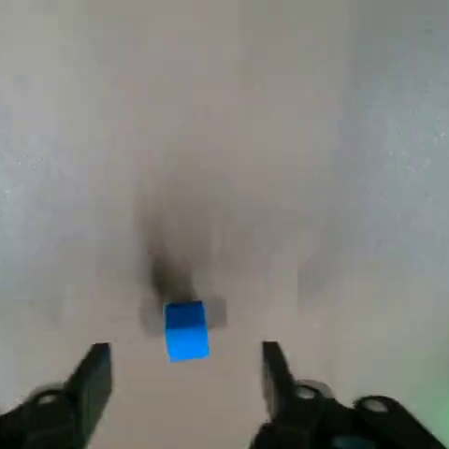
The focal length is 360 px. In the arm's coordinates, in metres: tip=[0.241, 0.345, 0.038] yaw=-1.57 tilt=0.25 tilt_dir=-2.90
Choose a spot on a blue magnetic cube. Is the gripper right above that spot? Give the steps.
Blue magnetic cube: at (185, 331)
Going straight down, the gripper lands at: (188, 337)
Gap right in the picture ≈ -0.002 m
Gap up in the picture ≈ 0.003 m
Picture right, in the arm's axes = (cos(yaw), sin(yaw)) = (cos(-1.57), sin(-1.57)) = (0.001, -1.000)
Picture up, in the arm's axes = (-sin(yaw), cos(yaw)) = (1.000, 0.001)
Move = gap right · picture right + gap up · picture up = -0.002 · (0.001, -1.000) + 0.003 · (1.000, 0.001) = (0.003, 0.002) m
Goal = tip + move = (0.241, 0.345) + (0.003, 0.002) = (0.244, 0.347) m
Length of the move = √(0.003² + 0.002²) = 0.004 m
Lined up (within 0.02 m)? 0.004 < 0.02, so yes
